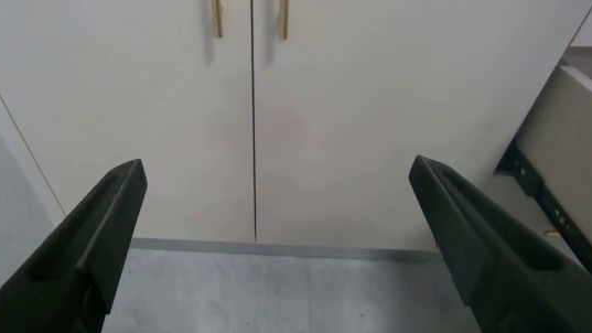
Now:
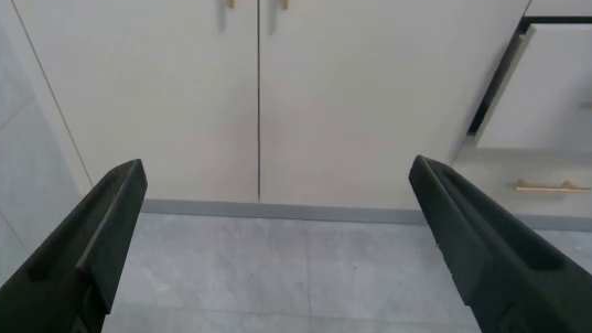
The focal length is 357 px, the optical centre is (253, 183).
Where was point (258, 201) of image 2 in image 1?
[255, 240]
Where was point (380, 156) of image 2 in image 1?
[393, 197]
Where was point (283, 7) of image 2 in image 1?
[282, 36]
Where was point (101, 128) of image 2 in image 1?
[76, 166]
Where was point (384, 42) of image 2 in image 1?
[401, 75]
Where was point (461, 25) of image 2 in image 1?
[494, 57]
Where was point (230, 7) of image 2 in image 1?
[219, 36]
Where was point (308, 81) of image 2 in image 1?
[310, 117]
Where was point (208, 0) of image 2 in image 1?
[192, 27]
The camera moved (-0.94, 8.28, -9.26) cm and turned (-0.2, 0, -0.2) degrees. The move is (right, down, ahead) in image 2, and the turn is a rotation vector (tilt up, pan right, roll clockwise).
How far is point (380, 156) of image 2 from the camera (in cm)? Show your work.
Match in image 1: (393, 197)
Lens distortion: small
Corrected for the turn = (393, 197) rotated by (0.2, 0, 0.2) degrees = (393, 196)
Shift in y = 196 - 156 = 40 px
Pixels from centre = 196 - 183 = 13 px
Depth = (focal length × move down - pixels from centre × move ahead) / shift = (357 × 8.28 - 13 × (-9.26)) / 40 = (2955.96 - (-120.38)) / 40 = 3076.34 / 40 = 76.9 cm
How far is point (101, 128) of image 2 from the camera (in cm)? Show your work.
Match in image 1: (76, 166)
Lens distortion: small
Corrected for the turn = (76, 166) rotated by (0.2, 0, 0.2) degrees = (76, 164)
Shift in y = 164 - 128 = 36 px
Pixels from centre = 164 - 183 = -19 px
Depth = (focal length × move down - pixels from centre × move ahead) / shift = (357 × 8.28 - (-19) × (-9.26)) / 36 = (2955.96 - 175.94) / 36 = 2780.02 / 36 = 77.2 cm
